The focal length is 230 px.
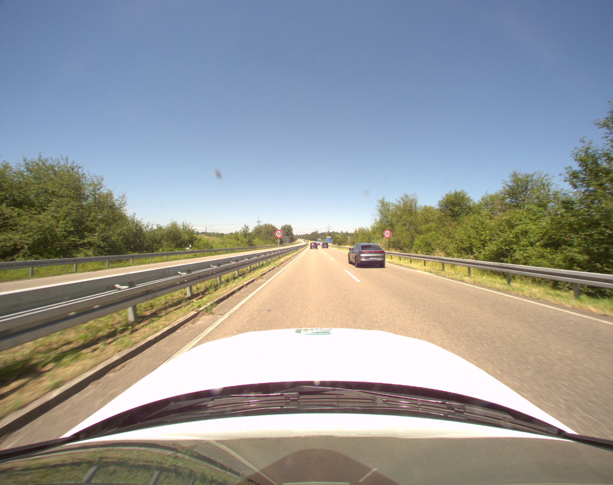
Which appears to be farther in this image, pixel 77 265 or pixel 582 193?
pixel 77 265

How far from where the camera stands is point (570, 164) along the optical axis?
8900 millimetres

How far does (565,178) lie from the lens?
28.8 ft

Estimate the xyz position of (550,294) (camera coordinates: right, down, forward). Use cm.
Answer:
(644, 142, 616)

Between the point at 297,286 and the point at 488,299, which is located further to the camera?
the point at 297,286

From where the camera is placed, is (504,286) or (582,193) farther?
(582,193)

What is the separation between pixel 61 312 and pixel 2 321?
54 cm

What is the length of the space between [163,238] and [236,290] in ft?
86.5

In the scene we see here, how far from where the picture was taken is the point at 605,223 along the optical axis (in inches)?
270

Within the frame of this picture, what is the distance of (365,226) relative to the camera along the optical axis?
5172 centimetres

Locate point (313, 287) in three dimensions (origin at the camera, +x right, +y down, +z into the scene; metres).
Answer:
(0.09, 1.56, 7.78)

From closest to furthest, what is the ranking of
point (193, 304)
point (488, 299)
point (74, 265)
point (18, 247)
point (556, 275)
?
point (193, 304) < point (488, 299) < point (556, 275) < point (74, 265) < point (18, 247)

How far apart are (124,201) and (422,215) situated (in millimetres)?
28899

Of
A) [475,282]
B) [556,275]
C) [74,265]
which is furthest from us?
[74,265]

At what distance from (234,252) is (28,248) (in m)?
22.8

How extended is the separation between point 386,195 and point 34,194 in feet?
135

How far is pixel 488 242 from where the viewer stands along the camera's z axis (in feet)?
45.7

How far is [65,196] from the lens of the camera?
58.0ft

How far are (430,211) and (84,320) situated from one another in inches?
1177

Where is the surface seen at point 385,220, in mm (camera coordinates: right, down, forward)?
(12924, -3471, 39509)

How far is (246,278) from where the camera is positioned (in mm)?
8920

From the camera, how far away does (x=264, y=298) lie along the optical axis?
6.31 m

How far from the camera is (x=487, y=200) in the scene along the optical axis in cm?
2051
